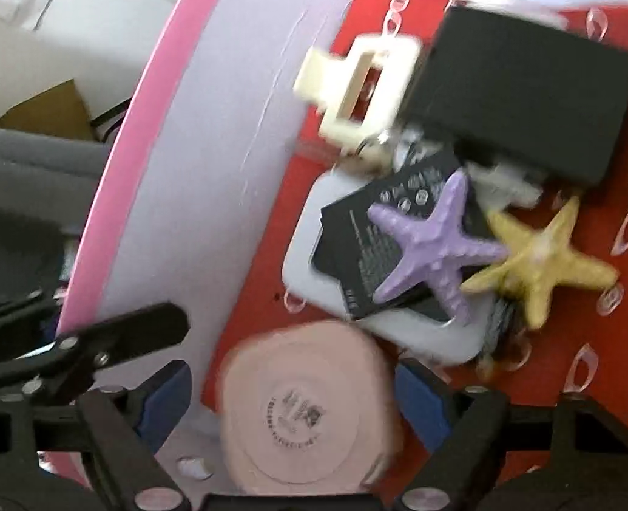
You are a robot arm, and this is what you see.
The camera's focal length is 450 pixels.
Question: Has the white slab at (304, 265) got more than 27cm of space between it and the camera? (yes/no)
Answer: no

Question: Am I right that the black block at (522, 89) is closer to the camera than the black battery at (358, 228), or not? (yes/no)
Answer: yes

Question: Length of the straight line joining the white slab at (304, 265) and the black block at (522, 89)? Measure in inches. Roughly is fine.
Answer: 5in

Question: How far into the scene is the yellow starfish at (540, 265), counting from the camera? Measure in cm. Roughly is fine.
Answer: 15cm

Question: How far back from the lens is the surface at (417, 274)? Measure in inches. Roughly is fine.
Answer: 7in

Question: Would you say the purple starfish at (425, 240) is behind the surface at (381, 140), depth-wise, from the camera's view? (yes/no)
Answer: no

